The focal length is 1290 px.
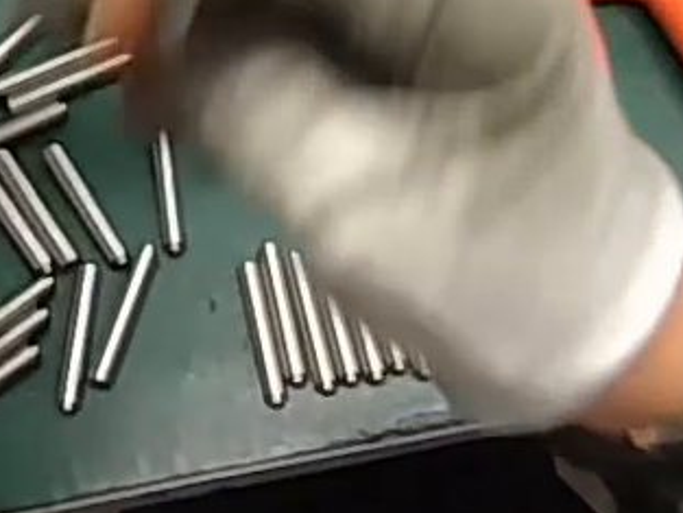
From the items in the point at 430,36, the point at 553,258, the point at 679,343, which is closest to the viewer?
the point at 430,36

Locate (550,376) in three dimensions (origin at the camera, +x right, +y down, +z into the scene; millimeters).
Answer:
(34, 19, 203)

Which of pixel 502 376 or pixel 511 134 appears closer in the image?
pixel 511 134

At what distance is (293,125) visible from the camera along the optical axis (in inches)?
7.22

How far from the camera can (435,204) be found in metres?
0.182

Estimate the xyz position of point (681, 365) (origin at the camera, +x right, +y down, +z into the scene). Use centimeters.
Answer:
(6.0, 1.9, 22.2)

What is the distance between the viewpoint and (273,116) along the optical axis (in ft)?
0.603

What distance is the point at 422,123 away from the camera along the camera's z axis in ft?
0.590

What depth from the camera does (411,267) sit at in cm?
18.5

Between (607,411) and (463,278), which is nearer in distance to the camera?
(463,278)

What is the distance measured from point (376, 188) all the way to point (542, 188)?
0.024 meters

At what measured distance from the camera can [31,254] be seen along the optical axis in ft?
1.418

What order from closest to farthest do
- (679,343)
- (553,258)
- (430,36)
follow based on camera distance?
(430,36) < (553,258) < (679,343)

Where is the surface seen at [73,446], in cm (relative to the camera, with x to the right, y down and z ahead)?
(-12.8, 9.1, 62.3)

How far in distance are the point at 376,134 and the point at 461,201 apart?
15 millimetres

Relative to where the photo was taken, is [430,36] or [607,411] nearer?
[430,36]

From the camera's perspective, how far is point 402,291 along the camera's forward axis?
186 mm

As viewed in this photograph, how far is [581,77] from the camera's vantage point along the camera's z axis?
0.600 feet

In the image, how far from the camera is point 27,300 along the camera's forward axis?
427 mm

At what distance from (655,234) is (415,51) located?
0.195ft

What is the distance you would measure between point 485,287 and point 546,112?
2.8cm

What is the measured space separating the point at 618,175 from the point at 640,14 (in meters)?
0.288
